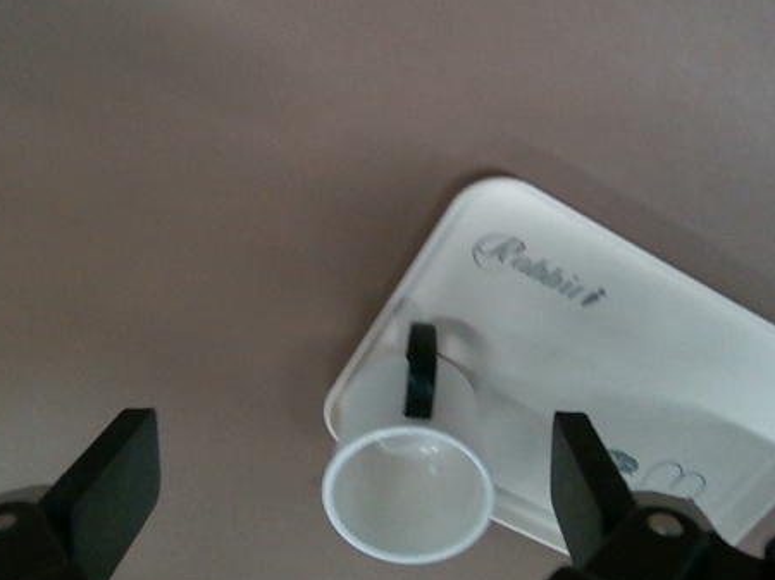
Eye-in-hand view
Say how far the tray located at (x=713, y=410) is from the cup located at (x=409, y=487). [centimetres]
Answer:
The distance is about 20.9 cm.
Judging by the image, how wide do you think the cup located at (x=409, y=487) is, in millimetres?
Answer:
That'd be about 84 mm.
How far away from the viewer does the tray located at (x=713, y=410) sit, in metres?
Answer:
It's 0.442 m away.
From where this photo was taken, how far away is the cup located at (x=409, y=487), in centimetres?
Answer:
Roughly 42.4 cm.
